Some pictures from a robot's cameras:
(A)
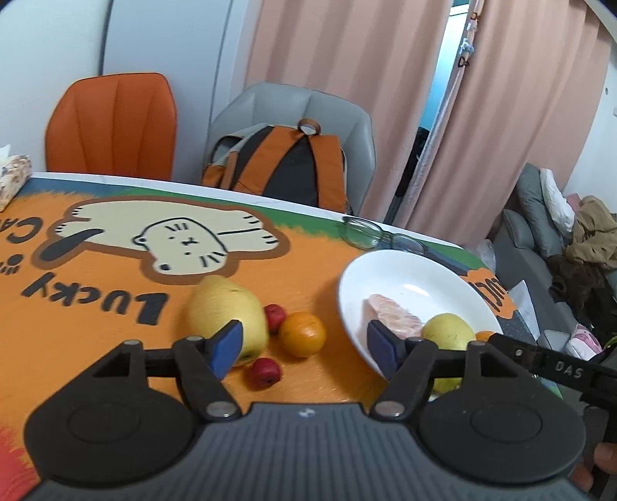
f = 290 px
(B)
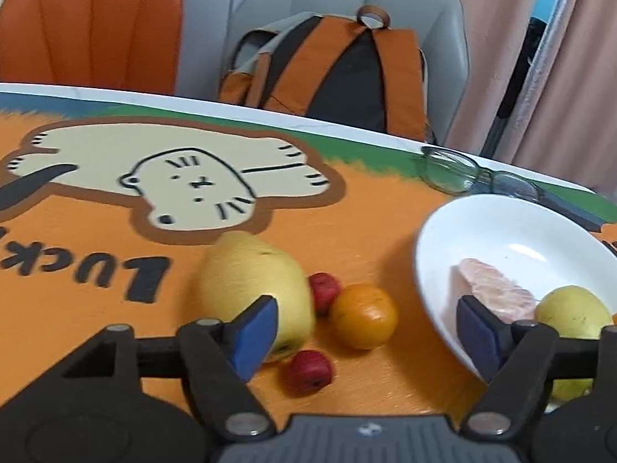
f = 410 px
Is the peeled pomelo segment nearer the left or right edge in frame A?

right

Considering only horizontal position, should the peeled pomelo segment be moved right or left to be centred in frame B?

left

